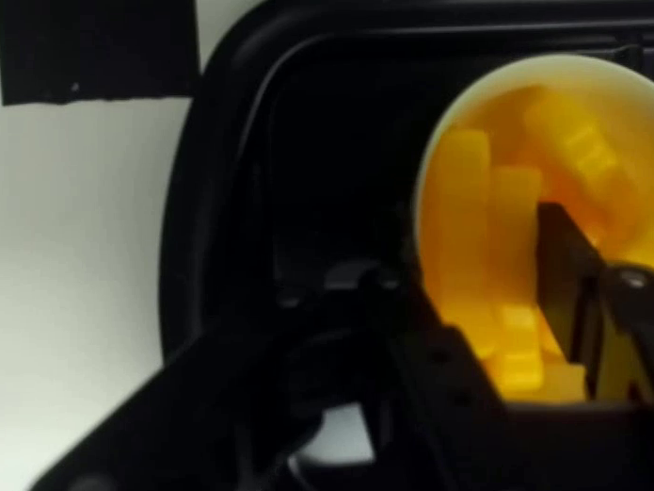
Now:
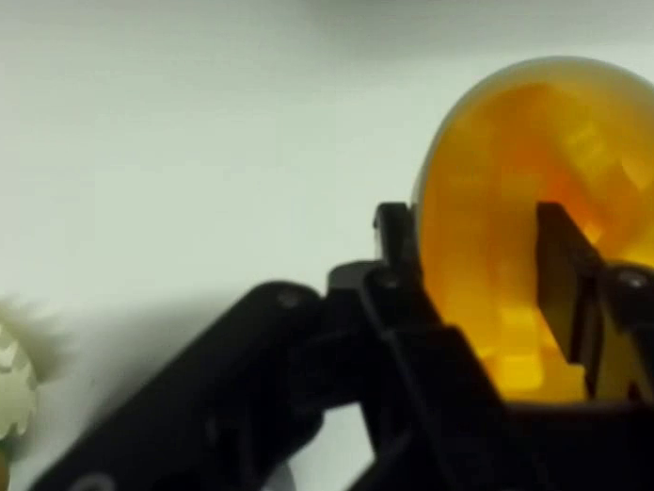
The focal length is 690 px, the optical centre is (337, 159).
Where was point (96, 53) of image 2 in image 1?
out of view
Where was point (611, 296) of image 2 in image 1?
on the gripper
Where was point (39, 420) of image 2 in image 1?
out of view
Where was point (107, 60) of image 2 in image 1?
out of view
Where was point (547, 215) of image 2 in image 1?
on the gripper
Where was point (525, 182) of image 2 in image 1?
moved
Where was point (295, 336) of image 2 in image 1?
on the gripper
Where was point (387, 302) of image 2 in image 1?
on the gripper
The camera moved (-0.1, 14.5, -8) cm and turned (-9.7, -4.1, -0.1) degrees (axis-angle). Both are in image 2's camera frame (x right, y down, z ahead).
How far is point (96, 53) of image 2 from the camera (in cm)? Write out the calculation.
In image 1: out of view, so can't triangulate
Estimated depth ~ 28.4 cm
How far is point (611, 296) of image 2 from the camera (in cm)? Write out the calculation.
In image 1: it moves with the camera, so can't triangulate
Estimated depth ~ 12.1 cm
